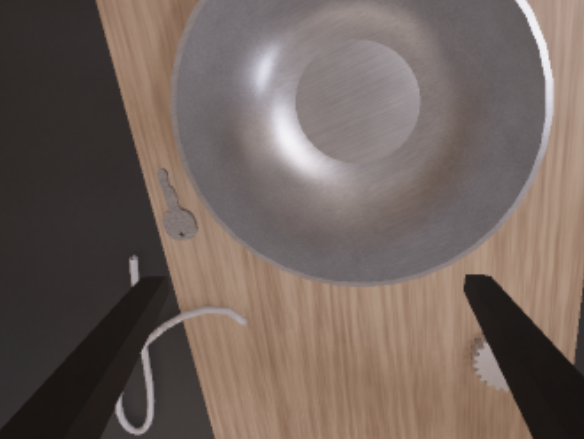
Estimate the distance that separates the key located at (176,215) and the bowl located at (361,98). (Unit: cm) Tell me briefly. Between the key located at (176,215) and the bowl located at (361,98), the distance is 15 centimeters.
Verify: the bowl located at (361,98) has smaller depth from the camera than the key located at (176,215). Write 1 for yes and 0 for no. 1
what depth is pixel (197,112) at
(Unit: cm) Tell me briefly. Pixel (197,112) sits 23 centimeters from the camera.
What's the camera's distance to pixel (496,121) (cm)? Tell me briefly. The camera is separated from pixel (496,121) by 22 centimeters.
Is pixel (107,105) more in the foreground than pixel (190,0)? Write 1 for yes and 0 for no. 0
From where this photo was taken, how far away is pixel (376,402) (cm)? Tell me briefly. Relative to the camera, pixel (376,402) sits at a depth of 36 centimeters.
If you stretched a string from pixel (160,204) straight to pixel (496,121), how long would it be (cm)? Tell me briefly. Between pixel (160,204) and pixel (496,121), the distance is 23 centimeters.
